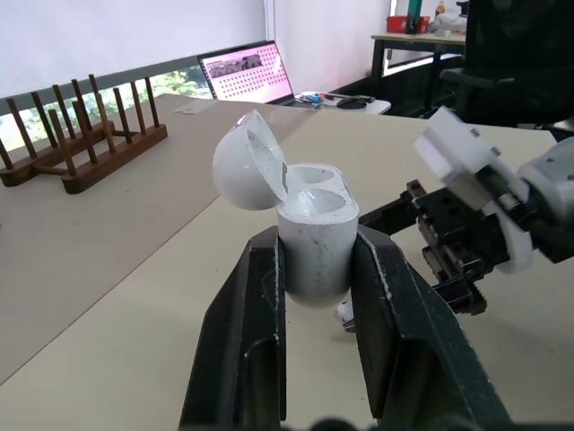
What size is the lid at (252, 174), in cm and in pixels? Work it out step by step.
True size ~ 2.1 cm
Opposite edges: (230, 130), (268, 207)
Apparent size = sqrt((268 - 230)**2 + (207 - 130)**2) = 86 px
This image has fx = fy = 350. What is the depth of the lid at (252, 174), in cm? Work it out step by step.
Distance from the camera = focal length * true size / apparent size = 350 * 2.1 / 86 = 8.5 cm
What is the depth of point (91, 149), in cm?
42.6
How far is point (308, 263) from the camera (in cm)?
8.5
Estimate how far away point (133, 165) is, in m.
0.47
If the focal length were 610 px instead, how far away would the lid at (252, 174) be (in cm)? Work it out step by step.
Distance from the camera = focal length * true size / apparent size = 610 * 2.1 / 86 = 14.9 cm
